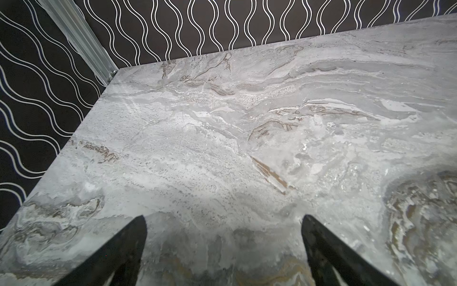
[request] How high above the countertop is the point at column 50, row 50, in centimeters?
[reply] 7.2
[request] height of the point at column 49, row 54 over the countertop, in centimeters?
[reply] 6.9
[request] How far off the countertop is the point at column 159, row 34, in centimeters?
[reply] 3.9
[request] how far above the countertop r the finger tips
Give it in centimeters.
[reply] 5.6
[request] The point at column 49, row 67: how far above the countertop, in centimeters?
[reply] 5.6
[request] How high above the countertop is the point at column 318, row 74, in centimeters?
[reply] 0.0
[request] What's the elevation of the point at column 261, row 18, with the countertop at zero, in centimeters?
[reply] 3.5
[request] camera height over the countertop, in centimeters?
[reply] 15.9
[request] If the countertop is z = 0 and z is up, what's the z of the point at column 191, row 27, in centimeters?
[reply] 4.1
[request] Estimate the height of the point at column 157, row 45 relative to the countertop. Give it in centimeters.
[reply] 1.9
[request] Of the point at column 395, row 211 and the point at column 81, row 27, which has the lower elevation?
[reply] point at column 395, row 211
